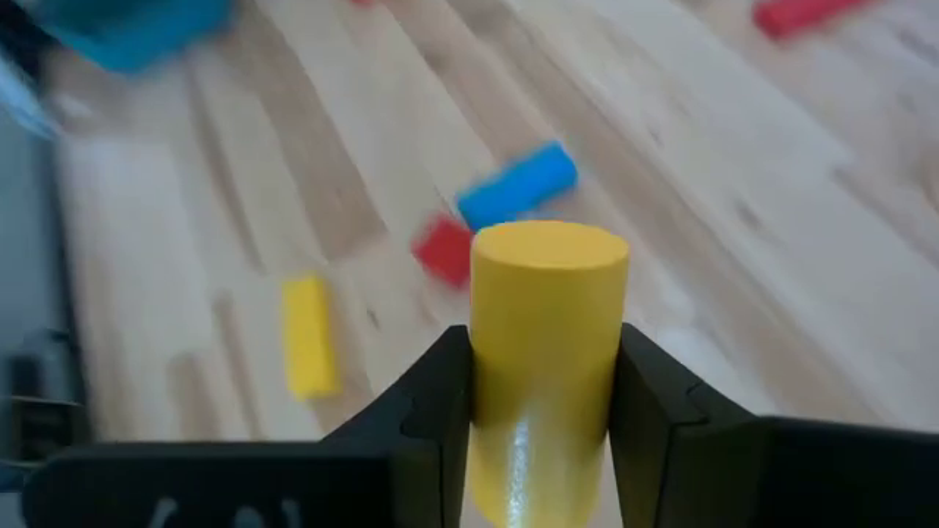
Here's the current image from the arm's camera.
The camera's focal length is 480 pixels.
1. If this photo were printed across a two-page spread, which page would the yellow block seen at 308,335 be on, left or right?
Left
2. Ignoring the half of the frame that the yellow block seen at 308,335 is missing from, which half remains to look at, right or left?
Left
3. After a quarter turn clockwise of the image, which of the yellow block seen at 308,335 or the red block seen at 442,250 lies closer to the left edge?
The yellow block
